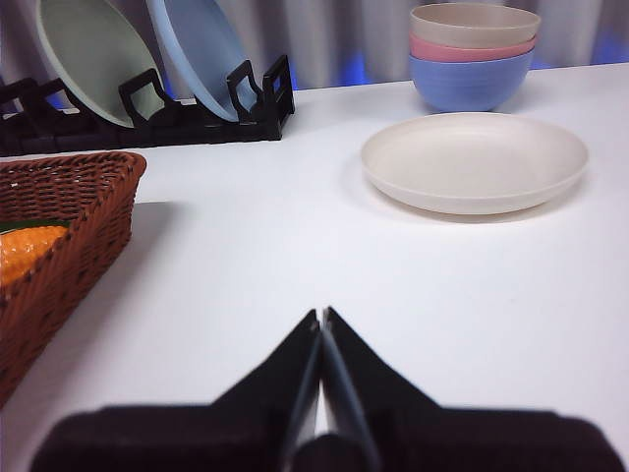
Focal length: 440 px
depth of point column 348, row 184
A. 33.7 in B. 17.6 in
B. 17.6 in
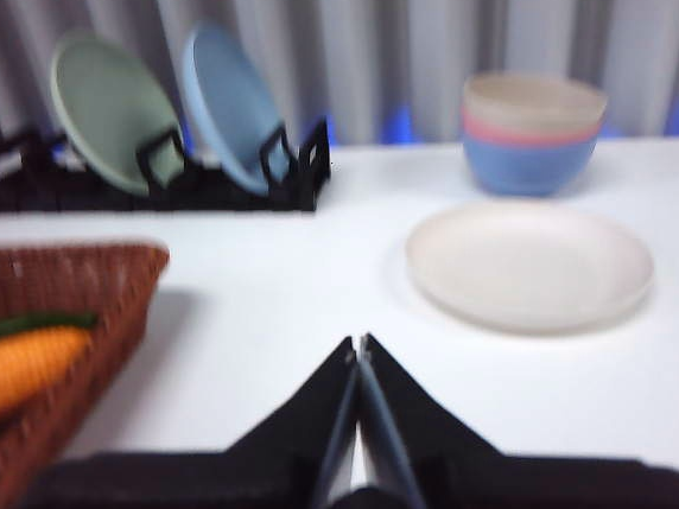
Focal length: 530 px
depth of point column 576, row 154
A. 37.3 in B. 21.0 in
B. 21.0 in
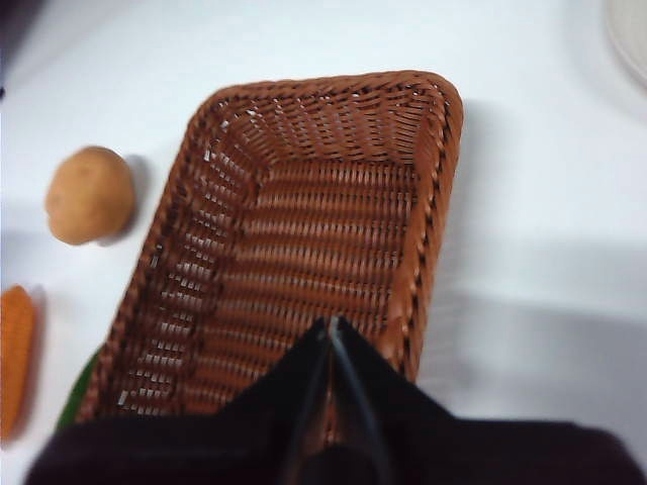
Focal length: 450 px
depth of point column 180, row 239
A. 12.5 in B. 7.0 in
A. 12.5 in
